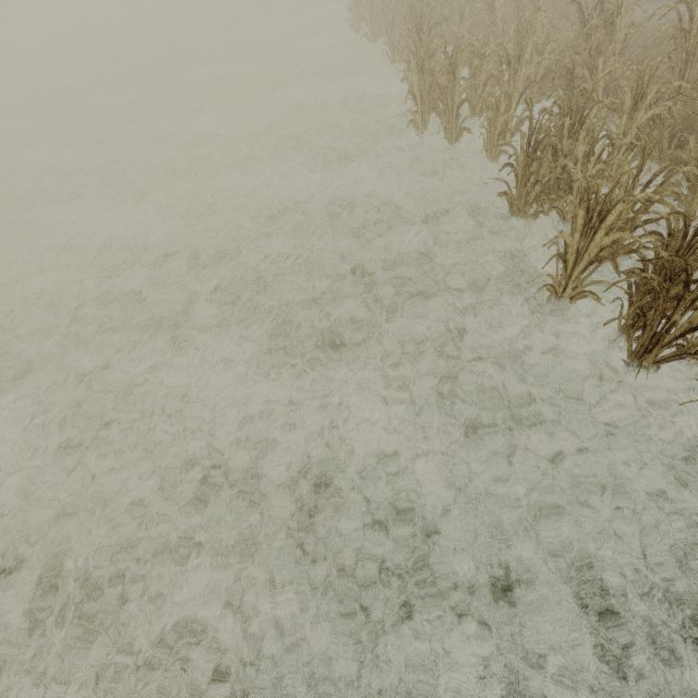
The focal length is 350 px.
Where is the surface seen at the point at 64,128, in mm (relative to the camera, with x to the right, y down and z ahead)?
(-12313, -9571, 15125)

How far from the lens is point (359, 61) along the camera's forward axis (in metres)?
11.9

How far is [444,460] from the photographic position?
3.80 m

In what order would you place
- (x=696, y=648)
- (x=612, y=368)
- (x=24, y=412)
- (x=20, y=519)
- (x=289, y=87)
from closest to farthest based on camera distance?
(x=696, y=648) → (x=612, y=368) → (x=20, y=519) → (x=24, y=412) → (x=289, y=87)

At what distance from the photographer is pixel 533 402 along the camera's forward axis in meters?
3.94

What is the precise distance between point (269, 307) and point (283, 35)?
1750cm

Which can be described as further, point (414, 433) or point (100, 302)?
point (100, 302)

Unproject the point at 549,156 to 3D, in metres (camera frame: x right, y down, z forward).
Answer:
(2.53, -2.43, 4.41)

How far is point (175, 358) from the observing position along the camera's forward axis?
5.62 meters

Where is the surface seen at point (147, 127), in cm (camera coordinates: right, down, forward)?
(-737, -813, 1278)

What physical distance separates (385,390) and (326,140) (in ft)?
24.7

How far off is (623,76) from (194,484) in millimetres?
9524

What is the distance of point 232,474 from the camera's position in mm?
4242

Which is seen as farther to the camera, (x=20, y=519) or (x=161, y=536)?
(x=20, y=519)

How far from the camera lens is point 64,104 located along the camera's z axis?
58.8 feet

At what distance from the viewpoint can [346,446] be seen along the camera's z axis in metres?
4.13

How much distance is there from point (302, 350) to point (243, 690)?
363 centimetres

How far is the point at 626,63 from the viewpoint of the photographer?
5.94 metres

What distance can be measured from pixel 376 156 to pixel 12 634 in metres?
9.53

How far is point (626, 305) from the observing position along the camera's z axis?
14.4 ft

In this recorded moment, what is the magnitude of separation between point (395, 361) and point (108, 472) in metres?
4.10

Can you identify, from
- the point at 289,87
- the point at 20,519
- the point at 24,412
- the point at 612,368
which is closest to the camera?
the point at 612,368

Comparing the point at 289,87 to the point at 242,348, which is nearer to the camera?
the point at 242,348
